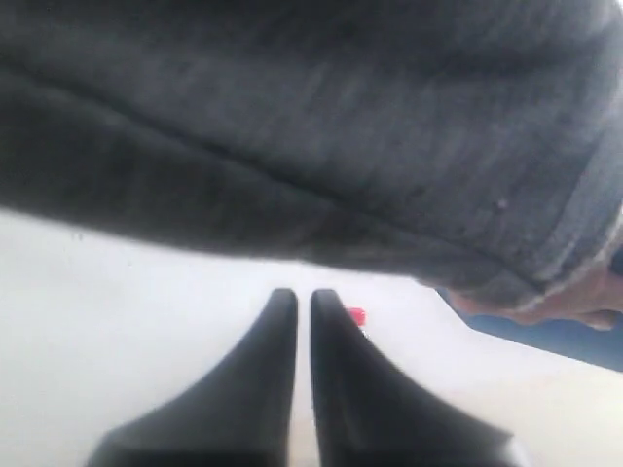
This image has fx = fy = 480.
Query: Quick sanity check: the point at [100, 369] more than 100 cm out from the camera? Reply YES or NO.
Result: NO
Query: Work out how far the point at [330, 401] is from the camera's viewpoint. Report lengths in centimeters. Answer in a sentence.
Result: Seen from the camera, the point at [330, 401] lies at a depth of 6.7 cm.
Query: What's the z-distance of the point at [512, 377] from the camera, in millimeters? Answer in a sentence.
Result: Seen from the camera, the point at [512, 377] lies at a depth of 1018 mm.
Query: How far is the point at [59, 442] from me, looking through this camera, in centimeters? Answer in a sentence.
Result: Seen from the camera, the point at [59, 442] lies at a depth of 66.1 cm.
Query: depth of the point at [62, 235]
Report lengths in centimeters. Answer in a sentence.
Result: The point at [62, 235] sits 63.5 cm from the camera.
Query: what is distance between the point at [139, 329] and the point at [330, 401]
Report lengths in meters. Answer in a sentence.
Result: The straight-line distance between the point at [139, 329] and the point at [330, 401] is 0.687 m.
